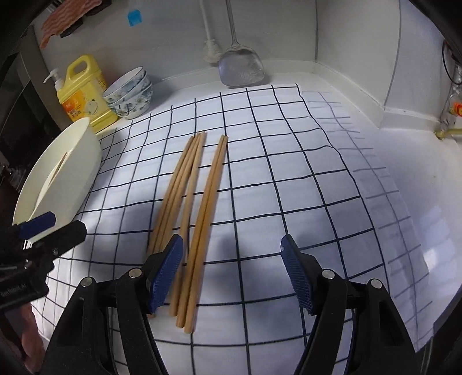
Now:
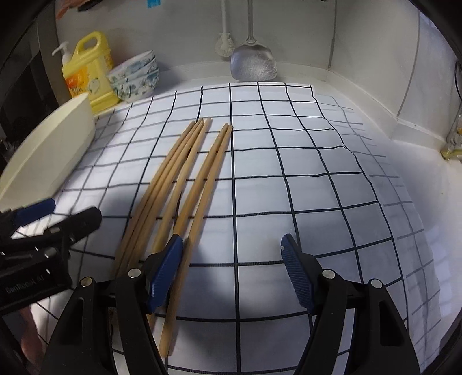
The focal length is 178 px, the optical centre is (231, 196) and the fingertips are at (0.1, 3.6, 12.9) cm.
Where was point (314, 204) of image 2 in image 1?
[301, 204]
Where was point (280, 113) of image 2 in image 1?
[269, 118]
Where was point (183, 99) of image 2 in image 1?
[179, 113]
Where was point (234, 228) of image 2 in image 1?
[235, 231]
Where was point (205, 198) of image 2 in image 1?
[210, 208]
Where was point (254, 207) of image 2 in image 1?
[250, 212]
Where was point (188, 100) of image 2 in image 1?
[184, 114]
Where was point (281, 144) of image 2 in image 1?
[270, 152]
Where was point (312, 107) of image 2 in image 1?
[300, 107]
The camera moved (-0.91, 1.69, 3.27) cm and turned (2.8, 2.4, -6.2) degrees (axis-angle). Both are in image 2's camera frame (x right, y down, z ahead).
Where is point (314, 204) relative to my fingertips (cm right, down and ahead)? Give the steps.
Same point in image 1: (301, 204)
Lens distortion: too large to triangulate
Depth ≈ 13.9 cm
Right of the camera ≈ 7.0 cm
Down from the camera ≈ 0.7 cm
Offset = (right, down, depth) − fingertips = (7.0, 0.7, 13.9) − (0.1, 3.6, 12.9) = (6.9, -2.9, 1.0) cm
Is that point where the fingertips would close? no
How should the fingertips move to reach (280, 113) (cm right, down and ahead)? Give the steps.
Same point in image 1: (269, 118)
Lens distortion: too large to triangulate
Depth ≈ 22.8 cm
Right of the camera ≈ 7.0 cm
Down from the camera ≈ -11.9 cm
Offset = (right, down, depth) − fingertips = (7.0, -11.9, 22.8) − (0.1, 3.6, 12.9) = (6.9, -15.5, 9.9) cm
Is that point where the fingertips would close? no
